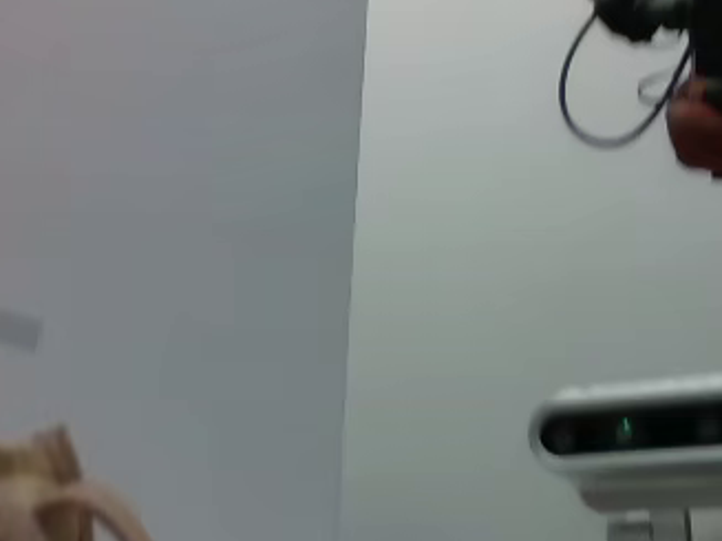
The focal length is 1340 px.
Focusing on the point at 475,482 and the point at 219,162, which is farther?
the point at 475,482

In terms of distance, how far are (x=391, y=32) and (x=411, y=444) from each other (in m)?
0.621

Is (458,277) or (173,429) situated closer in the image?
(173,429)

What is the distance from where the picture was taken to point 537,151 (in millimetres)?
2043

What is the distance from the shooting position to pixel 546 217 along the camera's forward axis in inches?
80.13

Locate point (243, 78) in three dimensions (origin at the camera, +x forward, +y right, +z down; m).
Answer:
(0.862, -0.074, -0.121)

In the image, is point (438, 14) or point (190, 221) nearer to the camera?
point (190, 221)

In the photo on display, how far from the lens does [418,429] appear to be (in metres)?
2.010

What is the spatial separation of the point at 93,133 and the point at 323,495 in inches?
10.68

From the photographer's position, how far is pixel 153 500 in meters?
0.833

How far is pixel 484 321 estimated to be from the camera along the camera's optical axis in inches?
79.64

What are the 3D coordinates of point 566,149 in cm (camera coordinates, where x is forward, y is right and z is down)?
(204.3, 30.7, -18.1)

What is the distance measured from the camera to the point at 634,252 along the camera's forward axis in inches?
80.11

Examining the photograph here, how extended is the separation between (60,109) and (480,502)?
128.5 cm

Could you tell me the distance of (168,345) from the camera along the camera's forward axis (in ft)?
2.768

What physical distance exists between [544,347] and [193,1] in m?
1.251

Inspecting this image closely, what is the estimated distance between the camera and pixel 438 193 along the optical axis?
2.035m

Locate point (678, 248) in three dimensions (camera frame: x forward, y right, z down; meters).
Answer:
(2.037, 0.476, -0.032)

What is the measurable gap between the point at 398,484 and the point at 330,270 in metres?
1.197

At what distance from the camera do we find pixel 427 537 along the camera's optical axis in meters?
1.998

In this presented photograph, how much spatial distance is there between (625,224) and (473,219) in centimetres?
22.8
